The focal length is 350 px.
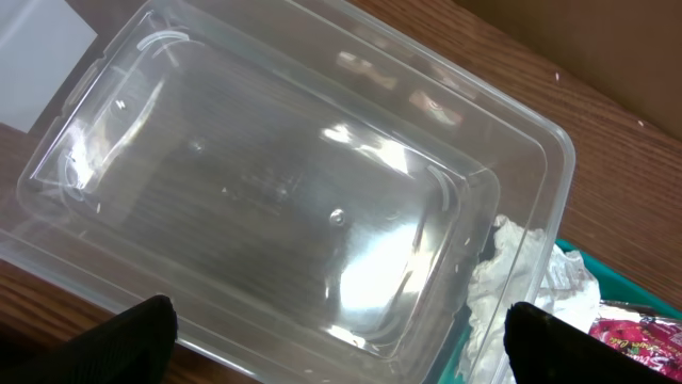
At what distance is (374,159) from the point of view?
28.3cm

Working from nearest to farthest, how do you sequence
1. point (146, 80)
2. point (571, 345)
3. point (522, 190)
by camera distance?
point (571, 345) → point (522, 190) → point (146, 80)

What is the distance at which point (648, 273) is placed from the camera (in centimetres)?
30.8

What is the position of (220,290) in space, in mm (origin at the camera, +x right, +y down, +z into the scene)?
(-89, 71, 252)

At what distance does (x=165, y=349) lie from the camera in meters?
0.091

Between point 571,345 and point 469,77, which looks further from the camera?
point 469,77

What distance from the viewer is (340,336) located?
0.260m

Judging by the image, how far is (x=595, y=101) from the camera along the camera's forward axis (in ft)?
1.069

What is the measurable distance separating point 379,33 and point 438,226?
0.158 meters

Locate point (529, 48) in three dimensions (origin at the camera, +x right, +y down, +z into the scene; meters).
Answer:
(0.176, -0.136, 0.323)

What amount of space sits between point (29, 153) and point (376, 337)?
283 mm

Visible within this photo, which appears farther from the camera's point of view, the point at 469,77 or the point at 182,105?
the point at 182,105

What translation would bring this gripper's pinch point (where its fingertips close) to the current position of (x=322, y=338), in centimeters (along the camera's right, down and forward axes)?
(-1.4, 7.5, 16.3)

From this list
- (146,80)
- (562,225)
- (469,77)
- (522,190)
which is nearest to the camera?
(469,77)

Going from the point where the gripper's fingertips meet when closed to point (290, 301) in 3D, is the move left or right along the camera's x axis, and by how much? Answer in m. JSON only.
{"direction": "left", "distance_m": 0.038}

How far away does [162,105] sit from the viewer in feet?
0.867

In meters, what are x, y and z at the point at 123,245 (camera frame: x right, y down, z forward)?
(-0.157, 0.038, 0.246)

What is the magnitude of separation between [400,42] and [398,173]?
11.5 cm

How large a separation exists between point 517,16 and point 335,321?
0.309 meters

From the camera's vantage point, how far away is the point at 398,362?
26.4 cm

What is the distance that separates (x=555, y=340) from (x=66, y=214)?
0.295m

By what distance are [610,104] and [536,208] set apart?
21.8 centimetres

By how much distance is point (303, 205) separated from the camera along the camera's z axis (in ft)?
0.884

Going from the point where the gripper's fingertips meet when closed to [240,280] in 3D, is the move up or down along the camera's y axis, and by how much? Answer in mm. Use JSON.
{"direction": "down", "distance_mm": 30}

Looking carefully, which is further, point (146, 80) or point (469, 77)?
point (146, 80)

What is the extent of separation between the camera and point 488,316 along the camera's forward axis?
24.8 cm

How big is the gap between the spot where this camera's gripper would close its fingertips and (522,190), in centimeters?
17.0
